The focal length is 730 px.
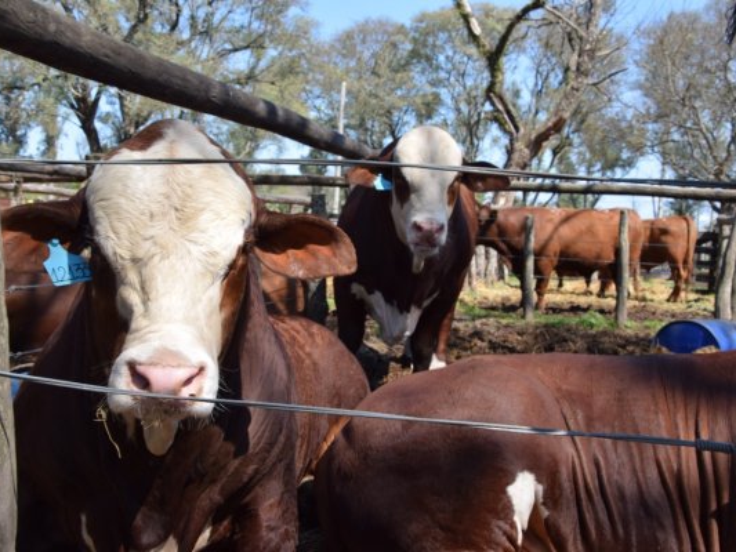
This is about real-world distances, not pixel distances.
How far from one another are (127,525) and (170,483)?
171 millimetres

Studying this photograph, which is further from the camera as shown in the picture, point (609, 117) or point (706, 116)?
point (609, 117)

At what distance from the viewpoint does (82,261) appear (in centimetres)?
215

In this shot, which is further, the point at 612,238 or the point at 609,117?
the point at 609,117

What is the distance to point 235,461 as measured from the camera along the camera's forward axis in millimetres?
2360

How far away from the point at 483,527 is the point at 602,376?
0.73 meters

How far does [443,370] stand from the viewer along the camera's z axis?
2791 millimetres

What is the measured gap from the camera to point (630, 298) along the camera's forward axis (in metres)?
15.2

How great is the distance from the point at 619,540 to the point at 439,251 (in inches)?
126

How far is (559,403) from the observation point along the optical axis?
8.52 feet

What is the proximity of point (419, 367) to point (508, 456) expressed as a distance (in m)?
3.40

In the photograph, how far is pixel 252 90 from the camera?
26.9m

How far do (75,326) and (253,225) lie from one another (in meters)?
0.71

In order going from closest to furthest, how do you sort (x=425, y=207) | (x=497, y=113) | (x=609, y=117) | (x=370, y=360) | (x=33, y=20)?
(x=33, y=20), (x=425, y=207), (x=370, y=360), (x=497, y=113), (x=609, y=117)

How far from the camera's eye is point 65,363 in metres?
2.44

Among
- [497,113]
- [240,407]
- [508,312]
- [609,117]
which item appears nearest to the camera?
[240,407]

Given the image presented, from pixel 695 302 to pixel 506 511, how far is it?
1369cm

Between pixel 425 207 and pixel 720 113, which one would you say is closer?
pixel 425 207

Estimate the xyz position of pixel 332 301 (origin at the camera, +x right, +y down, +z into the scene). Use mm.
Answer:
(-541, 385, 11024)

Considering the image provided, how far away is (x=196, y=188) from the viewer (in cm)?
205

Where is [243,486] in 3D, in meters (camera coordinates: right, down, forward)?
(-0.41, 0.70, 2.42)

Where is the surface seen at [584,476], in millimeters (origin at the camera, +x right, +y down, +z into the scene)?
(739, 685, 2480)

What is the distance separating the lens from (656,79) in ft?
86.3
